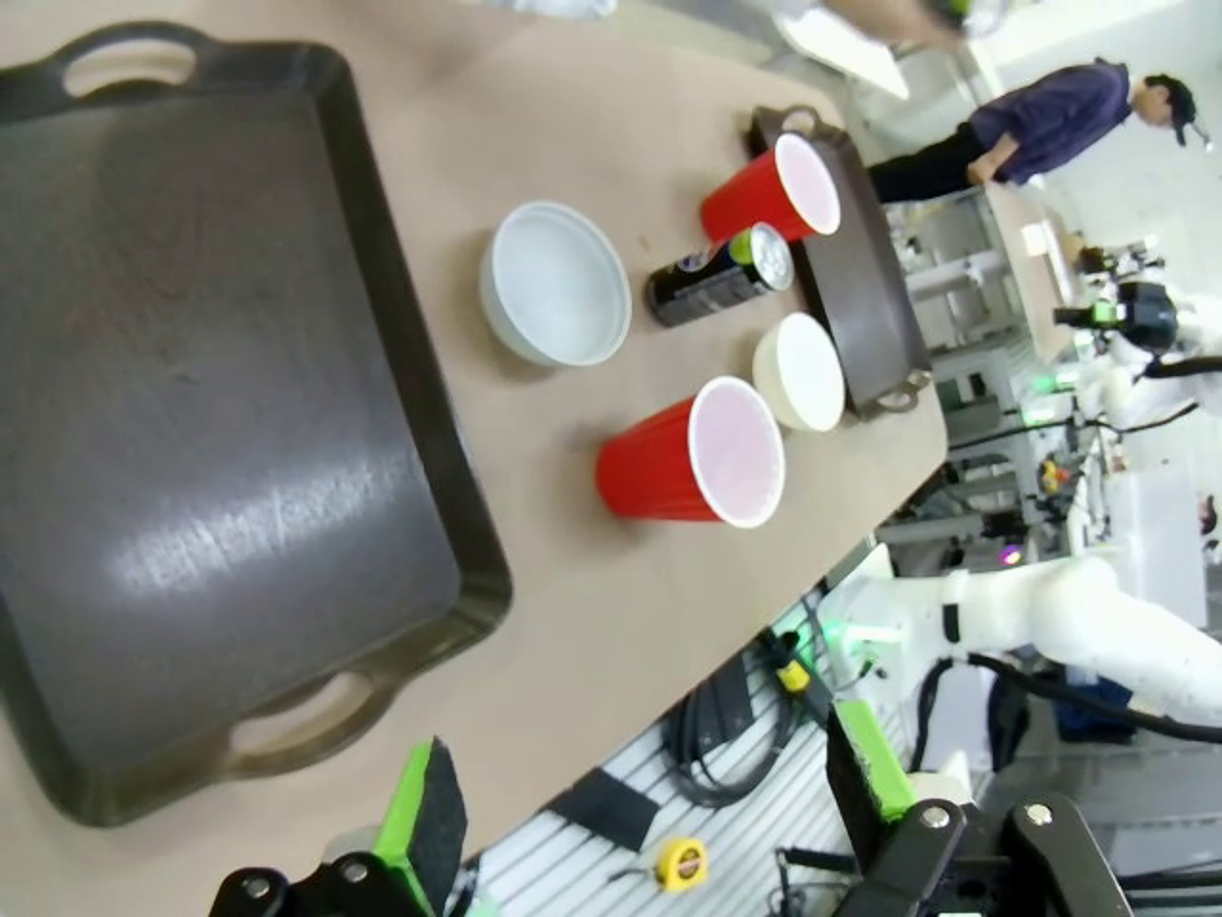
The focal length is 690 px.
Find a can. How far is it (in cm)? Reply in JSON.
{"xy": [711, 281], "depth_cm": 50.5}
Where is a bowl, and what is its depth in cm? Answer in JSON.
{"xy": [554, 281], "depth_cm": 47.7}
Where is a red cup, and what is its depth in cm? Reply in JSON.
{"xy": [783, 190], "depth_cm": 55.1}
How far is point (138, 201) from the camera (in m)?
0.295
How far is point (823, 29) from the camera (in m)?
1.010
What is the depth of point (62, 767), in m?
0.230
